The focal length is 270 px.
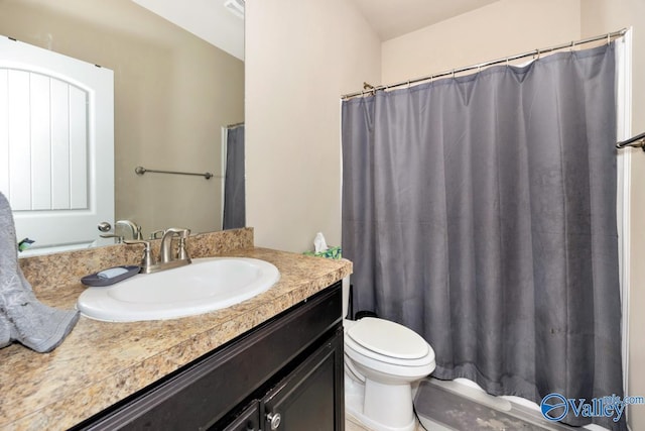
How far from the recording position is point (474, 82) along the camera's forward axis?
4.85ft

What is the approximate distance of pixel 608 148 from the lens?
1195mm

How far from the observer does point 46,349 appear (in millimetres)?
422

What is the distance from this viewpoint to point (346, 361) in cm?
153

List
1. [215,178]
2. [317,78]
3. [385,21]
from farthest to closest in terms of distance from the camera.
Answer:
[385,21] > [317,78] > [215,178]

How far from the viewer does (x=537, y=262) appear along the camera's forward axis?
1.35 m

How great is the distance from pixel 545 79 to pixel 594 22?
713 mm

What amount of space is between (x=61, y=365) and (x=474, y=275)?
1.67 meters

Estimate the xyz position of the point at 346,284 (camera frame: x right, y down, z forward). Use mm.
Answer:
(147, 426, 1650)

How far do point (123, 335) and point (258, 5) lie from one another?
1.47 m

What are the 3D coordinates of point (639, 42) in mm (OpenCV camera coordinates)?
(1260, -685, 1056)

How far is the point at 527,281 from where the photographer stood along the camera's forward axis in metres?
1.37

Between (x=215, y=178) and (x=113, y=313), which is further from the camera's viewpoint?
(x=215, y=178)

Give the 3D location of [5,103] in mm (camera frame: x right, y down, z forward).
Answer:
(-799, -282, 669)

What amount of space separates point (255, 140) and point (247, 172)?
6.5 inches

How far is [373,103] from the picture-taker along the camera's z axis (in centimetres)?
179

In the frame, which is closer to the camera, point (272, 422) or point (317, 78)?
point (272, 422)

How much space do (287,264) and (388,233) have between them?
3.20ft

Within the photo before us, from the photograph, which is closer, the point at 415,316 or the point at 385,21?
the point at 415,316

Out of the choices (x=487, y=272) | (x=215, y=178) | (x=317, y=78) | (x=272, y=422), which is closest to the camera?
(x=272, y=422)

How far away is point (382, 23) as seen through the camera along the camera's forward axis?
2.29 m

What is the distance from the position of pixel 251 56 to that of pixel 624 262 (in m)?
1.93

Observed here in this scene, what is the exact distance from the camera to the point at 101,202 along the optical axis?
0.83 m
